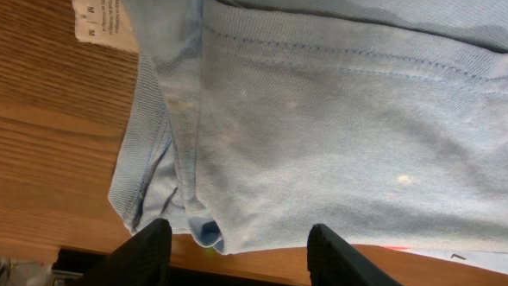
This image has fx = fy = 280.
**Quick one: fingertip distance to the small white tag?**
About 91 mm from the small white tag.

